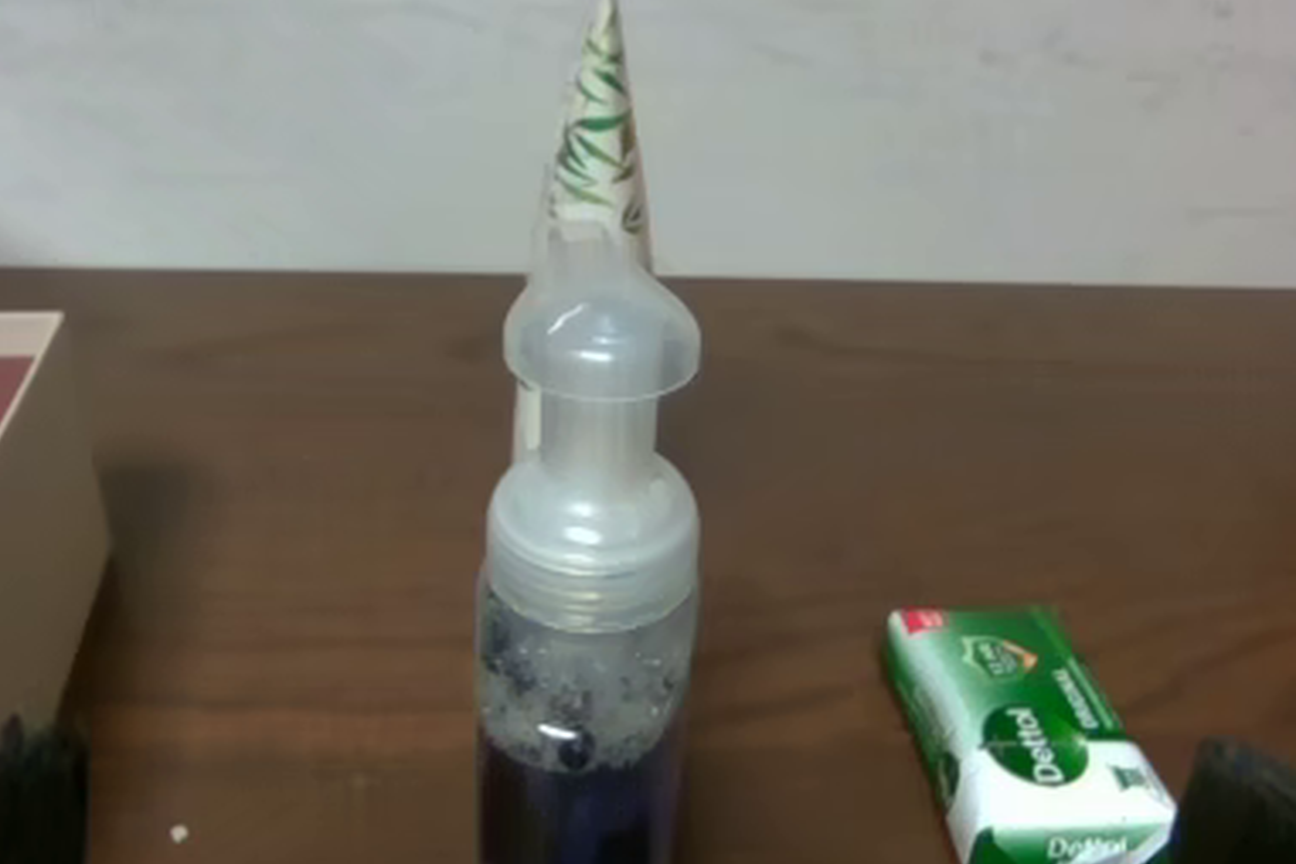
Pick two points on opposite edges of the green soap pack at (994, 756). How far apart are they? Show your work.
Real span ~ 5.4 cm
Edges: (932, 781), (1110, 712)
Span in the image = sqrt((1110 - 932)**2 + (781 - 712)**2) = 191 px
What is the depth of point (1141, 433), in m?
0.506
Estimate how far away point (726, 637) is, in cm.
36.9
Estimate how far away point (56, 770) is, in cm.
9.1
